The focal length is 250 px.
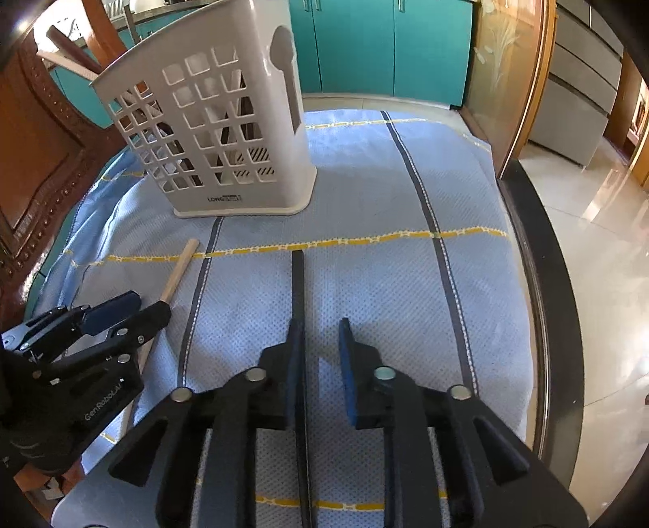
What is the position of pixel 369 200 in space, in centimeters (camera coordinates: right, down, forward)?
(3.7, -4.8, 18.6)

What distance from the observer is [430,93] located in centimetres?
110.9

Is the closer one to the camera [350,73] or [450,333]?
[450,333]

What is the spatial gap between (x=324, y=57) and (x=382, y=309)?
1469 millimetres

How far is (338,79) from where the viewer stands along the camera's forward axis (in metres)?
1.152

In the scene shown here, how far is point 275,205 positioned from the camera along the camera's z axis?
0.618ft

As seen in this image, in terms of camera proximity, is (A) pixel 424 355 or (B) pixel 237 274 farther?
(B) pixel 237 274

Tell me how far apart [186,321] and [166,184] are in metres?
0.121

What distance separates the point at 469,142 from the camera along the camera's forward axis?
0.746 feet

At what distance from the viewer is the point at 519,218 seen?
69.8 centimetres

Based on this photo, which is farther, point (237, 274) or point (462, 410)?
point (237, 274)

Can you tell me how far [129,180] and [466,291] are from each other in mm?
402

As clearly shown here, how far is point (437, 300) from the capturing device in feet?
0.445

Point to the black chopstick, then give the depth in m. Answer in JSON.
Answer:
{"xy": [298, 284], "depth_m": 0.156}

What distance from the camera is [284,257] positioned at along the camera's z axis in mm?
169

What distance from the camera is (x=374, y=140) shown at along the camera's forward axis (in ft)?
0.743

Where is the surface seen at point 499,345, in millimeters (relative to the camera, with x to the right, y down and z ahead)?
(103, 47, 113)

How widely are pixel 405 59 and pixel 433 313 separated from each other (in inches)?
57.28
